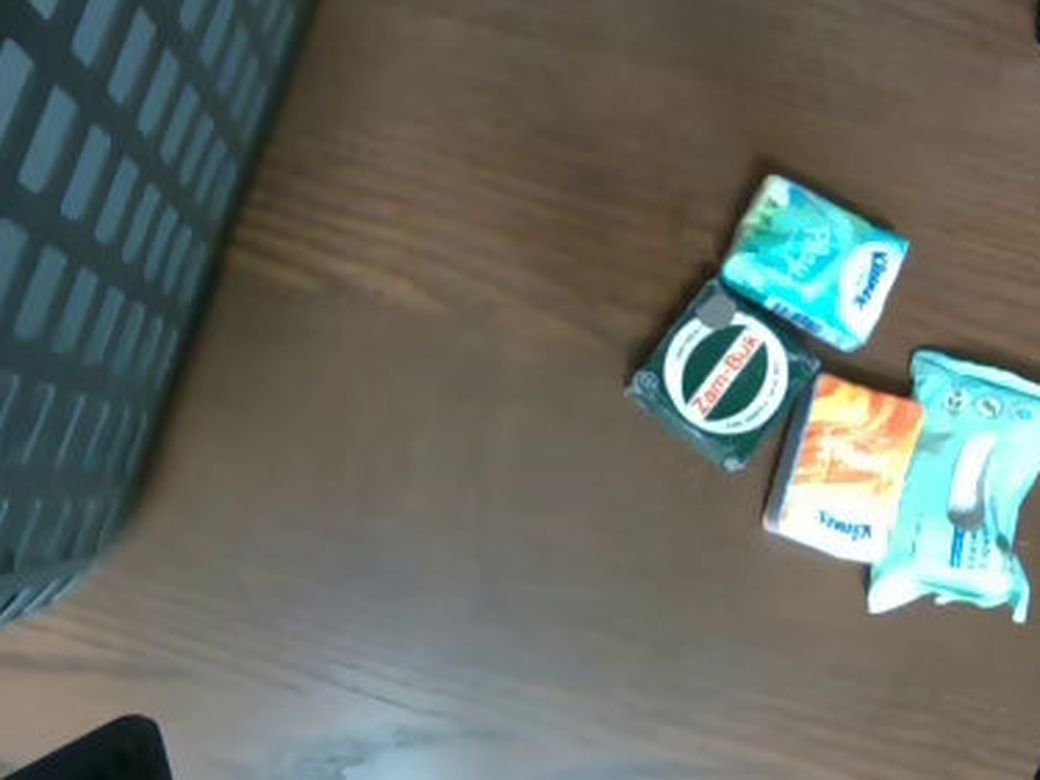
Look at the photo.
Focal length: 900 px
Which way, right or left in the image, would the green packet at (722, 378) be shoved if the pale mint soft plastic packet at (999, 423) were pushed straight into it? Left
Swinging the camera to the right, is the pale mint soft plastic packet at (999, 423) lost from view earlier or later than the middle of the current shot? Later
